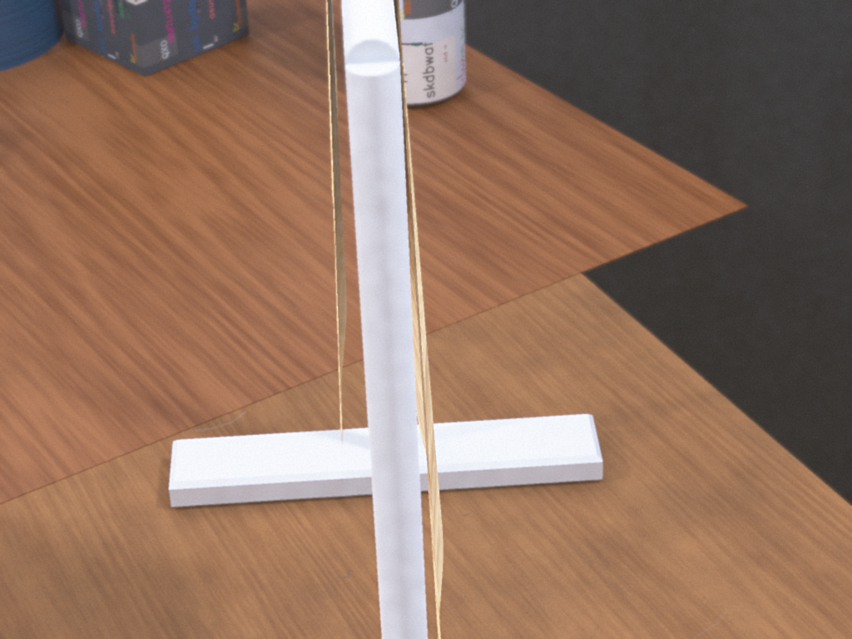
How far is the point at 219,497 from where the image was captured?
28.82 inches

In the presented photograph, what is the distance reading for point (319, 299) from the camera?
855 mm

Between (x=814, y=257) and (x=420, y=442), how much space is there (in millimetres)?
641

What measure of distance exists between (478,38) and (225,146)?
29.25 inches

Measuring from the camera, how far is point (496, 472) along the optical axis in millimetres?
733

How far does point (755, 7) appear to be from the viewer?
1.305 metres

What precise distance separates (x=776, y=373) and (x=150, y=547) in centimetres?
77.4

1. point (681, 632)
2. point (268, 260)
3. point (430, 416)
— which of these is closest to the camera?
point (430, 416)

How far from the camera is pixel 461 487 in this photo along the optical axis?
0.736m

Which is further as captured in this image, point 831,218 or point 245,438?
point 831,218

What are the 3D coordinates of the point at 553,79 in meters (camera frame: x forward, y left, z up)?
(1.589, -0.102, 0.192)

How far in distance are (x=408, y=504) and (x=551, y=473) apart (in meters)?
0.422

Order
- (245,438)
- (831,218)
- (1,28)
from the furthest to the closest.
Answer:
1. (831,218)
2. (1,28)
3. (245,438)

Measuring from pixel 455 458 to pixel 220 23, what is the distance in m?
0.417

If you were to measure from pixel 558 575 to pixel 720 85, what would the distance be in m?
0.735

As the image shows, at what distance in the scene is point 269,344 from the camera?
2.713ft

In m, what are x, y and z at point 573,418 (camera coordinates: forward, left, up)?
(0.754, -0.056, -0.038)

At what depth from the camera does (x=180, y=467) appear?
2.417ft

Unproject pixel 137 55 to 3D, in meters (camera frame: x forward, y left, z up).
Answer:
(1.046, 0.152, 0.139)

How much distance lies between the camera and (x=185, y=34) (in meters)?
1.058

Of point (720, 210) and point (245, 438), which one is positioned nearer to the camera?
point (245, 438)

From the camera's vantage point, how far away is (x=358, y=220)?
290 mm

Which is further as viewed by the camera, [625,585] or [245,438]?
[245,438]
